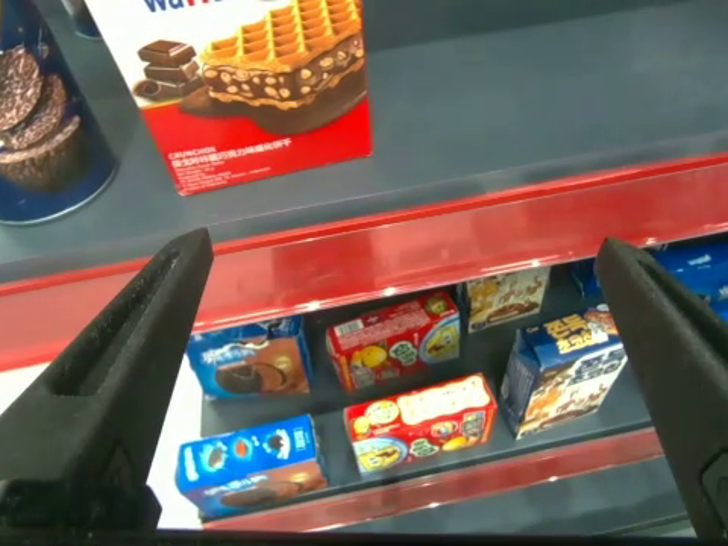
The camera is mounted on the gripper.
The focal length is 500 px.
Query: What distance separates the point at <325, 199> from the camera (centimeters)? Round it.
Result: 23 centimeters.
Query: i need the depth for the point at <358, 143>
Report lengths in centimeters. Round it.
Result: 24 centimeters.
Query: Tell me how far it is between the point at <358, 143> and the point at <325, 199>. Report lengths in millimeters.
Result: 35 millimeters.
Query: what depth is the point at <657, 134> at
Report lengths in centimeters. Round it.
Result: 24 centimeters.
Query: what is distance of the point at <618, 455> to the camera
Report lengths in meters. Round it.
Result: 0.55 meters.
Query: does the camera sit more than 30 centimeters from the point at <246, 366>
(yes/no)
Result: Yes.
